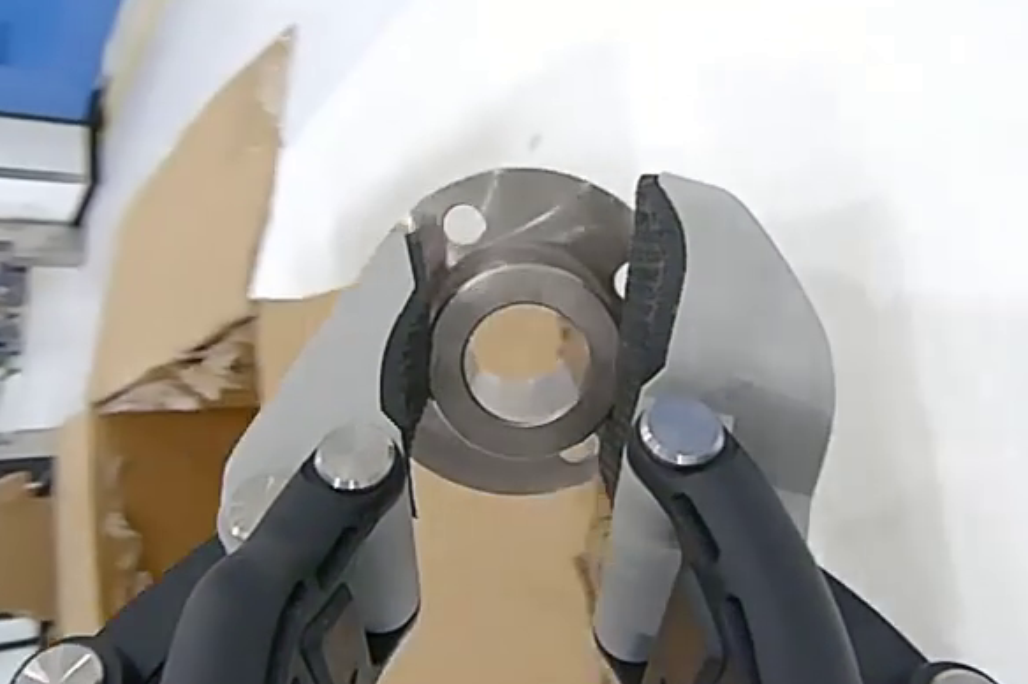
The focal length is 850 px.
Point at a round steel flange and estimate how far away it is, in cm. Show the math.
Location: (518, 250)
Opposite edges: (521, 169), (521, 493)
Span in the image = 493 - 169 = 324 px
Real span ~ 4.8 cm
Depth = focal length * real span / span in the image = 850 * 4.8 / 324 = 12.6 cm
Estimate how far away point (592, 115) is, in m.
0.418
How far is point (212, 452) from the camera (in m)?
0.531
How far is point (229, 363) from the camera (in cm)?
35.7
